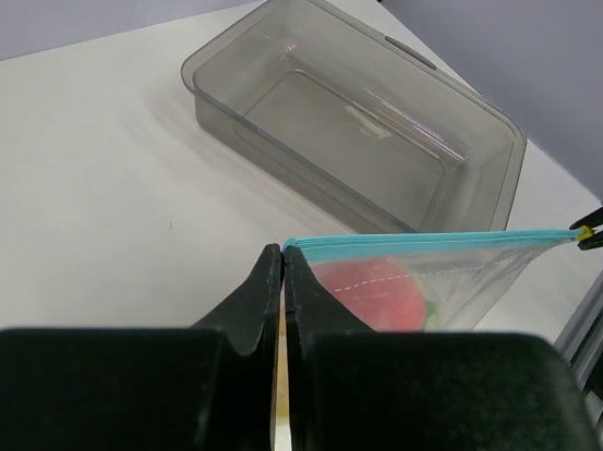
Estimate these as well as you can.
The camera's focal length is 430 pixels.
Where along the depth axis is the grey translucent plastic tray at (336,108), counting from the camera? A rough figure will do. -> 659 millimetres
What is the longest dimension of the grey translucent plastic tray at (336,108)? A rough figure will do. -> 421 millimetres
